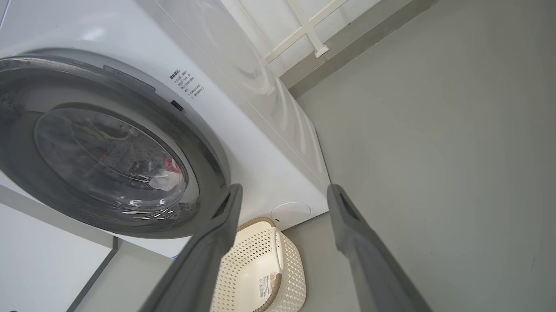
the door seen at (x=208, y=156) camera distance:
0.396 m
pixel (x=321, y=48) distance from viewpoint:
1.193 m
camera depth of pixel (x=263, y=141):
0.438 m
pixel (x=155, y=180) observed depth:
0.636 m
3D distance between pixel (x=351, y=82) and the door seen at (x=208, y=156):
0.873 m
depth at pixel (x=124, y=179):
0.620 m
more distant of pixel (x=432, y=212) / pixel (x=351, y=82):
pixel (x=351, y=82)
